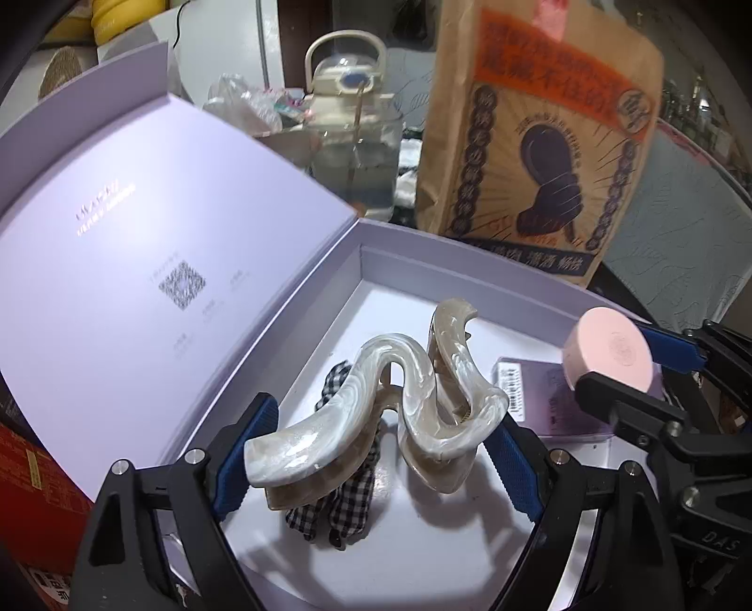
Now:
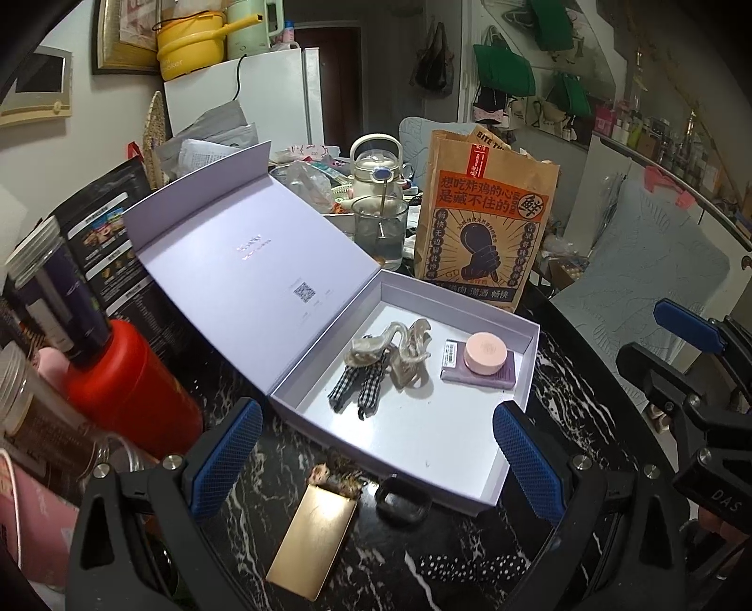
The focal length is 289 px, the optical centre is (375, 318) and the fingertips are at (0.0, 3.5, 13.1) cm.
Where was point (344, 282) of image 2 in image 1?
[279, 252]
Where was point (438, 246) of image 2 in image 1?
[477, 165]
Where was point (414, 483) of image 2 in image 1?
out of view
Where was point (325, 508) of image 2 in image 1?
out of view
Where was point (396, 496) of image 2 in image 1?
out of view
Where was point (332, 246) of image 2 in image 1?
[261, 185]
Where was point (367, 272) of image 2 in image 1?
[330, 227]
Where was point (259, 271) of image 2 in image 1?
[102, 251]
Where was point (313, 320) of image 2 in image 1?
[201, 352]
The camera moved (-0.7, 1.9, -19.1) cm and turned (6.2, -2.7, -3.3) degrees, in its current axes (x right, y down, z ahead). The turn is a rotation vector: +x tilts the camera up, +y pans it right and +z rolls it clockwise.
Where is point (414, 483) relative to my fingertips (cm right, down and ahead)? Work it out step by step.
Same point in image 1: out of view, so can't triangulate
Depth ~ 21.0 cm
Right of the camera ~ 3.3 cm
Down from the camera ~ 13.7 cm
Offset = (right, down, depth) - fingertips = (3.3, 13.7, 21.0) - (0.0, 3.5, 13.1) = (3.3, 10.2, 7.9) cm
Between the fingers? no
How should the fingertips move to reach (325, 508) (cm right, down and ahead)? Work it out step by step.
Same point in image 1: out of view, so can't triangulate
Depth ~ 19.7 cm
Right of the camera ~ -4.0 cm
Down from the camera ~ 15.6 cm
Offset = (right, down, depth) - fingertips = (-4.0, 15.6, 19.7) - (0.0, 3.5, 13.1) = (-4.0, 12.1, 6.6) cm
Between the fingers? no
